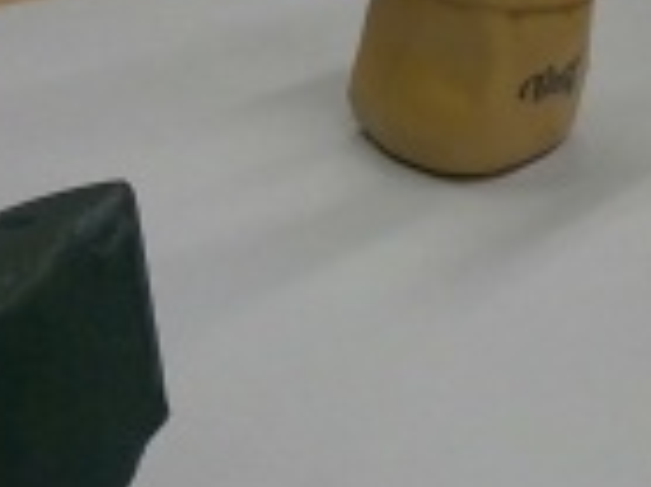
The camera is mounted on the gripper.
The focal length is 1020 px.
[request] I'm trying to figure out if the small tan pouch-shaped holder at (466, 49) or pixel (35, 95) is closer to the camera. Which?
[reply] The small tan pouch-shaped holder at (466, 49).
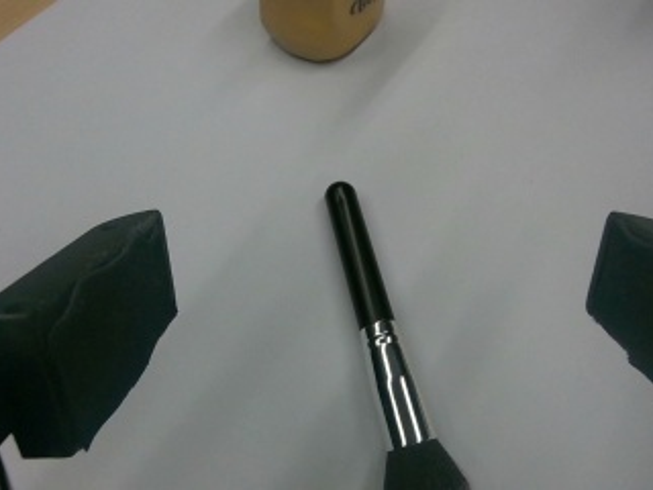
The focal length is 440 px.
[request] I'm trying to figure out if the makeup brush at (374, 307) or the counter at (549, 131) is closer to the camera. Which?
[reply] The makeup brush.
